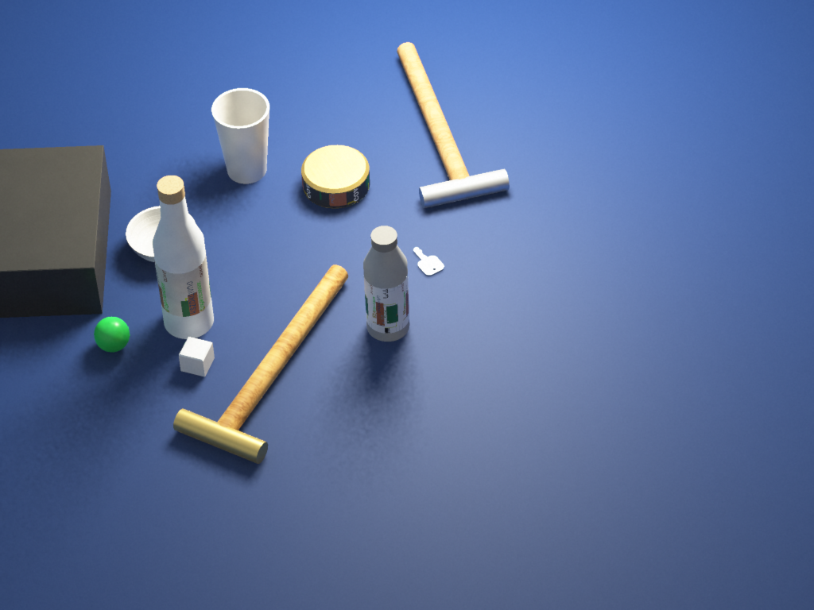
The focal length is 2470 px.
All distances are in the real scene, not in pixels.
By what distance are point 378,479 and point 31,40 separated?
2.908 ft

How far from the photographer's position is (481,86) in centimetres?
322.5

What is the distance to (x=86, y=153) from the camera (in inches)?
119.72

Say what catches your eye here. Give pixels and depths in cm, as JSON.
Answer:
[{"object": "can", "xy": [335, 176], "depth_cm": 307.0}, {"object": "hammer", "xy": [261, 379], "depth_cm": 286.7}]

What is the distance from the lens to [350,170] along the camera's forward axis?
121.15 inches

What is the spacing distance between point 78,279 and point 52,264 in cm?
3.6

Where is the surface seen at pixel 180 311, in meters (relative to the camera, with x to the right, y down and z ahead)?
(-0.267, 0.008, 2.908)

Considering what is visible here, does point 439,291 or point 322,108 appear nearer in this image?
point 439,291

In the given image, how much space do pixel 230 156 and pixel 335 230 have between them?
162 mm

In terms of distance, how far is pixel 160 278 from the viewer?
2879 millimetres

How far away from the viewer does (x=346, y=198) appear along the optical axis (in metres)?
3.07

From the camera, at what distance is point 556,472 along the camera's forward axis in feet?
9.17

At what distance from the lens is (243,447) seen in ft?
9.19

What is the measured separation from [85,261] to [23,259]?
7.4cm

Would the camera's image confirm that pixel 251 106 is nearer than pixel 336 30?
Yes

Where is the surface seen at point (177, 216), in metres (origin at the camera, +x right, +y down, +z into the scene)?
(-0.261, -0.101, 2.810)

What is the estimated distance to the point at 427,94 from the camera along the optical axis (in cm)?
317.9

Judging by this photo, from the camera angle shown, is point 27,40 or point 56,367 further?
point 27,40
